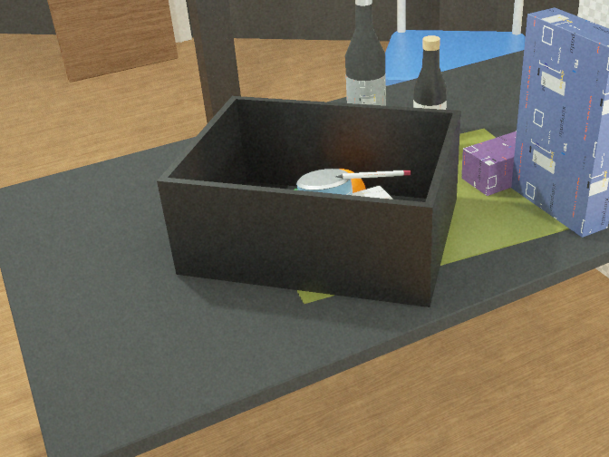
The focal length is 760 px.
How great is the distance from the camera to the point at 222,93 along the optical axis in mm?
2837

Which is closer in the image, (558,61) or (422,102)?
(558,61)

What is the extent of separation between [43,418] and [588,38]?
2.942 ft

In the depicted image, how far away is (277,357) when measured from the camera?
1025mm

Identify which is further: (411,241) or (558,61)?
(558,61)

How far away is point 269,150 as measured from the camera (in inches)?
53.62

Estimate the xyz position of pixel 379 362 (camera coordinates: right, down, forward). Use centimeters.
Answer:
(18.9, 33.7, 190.1)

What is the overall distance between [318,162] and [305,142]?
0.142ft

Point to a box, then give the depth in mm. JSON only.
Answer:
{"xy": [573, 117], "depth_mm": 1134}

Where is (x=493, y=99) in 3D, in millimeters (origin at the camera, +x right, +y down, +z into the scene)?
(417, -285, 1655)

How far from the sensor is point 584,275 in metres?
2.128

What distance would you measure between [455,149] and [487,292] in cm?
24.3

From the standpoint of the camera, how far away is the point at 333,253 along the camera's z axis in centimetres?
108.0

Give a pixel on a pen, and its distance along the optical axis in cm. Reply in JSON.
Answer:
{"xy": [374, 174], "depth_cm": 116.5}

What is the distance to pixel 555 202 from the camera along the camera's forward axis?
1232mm

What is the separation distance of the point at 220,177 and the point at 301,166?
155mm

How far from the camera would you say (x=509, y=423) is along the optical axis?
1.705 metres

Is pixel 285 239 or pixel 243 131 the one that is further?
pixel 243 131

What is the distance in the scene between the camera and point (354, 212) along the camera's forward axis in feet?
3.378
